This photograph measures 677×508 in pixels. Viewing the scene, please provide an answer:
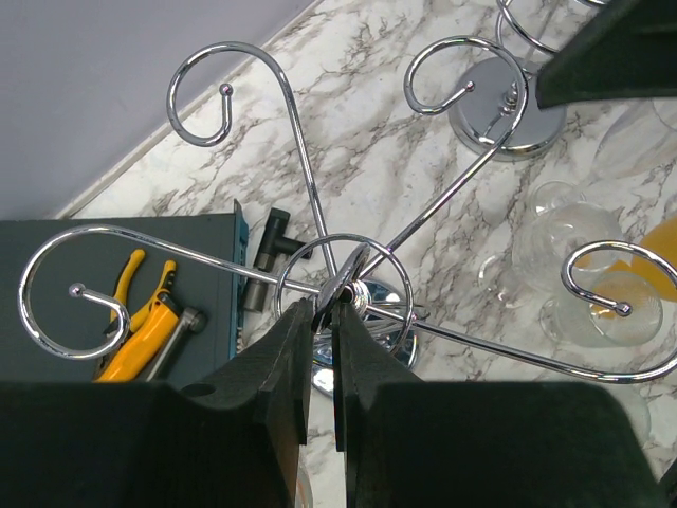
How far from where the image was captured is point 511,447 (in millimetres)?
30

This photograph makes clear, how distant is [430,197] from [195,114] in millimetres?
336

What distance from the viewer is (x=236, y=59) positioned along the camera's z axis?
0.576m

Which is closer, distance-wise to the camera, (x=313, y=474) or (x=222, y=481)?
(x=222, y=481)

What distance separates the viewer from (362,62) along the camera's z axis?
0.573 m

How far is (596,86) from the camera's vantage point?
0.531ft

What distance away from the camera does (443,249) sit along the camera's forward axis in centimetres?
50.5

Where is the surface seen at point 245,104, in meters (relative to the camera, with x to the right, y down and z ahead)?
(-0.131, -0.212, 0.564)

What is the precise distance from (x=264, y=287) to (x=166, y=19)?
0.325 meters

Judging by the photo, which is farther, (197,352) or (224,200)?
(224,200)

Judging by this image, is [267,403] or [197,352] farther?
[197,352]

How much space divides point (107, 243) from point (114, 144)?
14.6 cm

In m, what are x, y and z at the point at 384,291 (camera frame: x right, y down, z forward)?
(0.050, 0.038, 0.488)

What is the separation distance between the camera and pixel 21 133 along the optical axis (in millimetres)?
438

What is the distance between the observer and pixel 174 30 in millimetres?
483

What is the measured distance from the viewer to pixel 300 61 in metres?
0.578

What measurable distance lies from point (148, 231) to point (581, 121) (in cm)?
56.1

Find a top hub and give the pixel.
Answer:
(354,286)
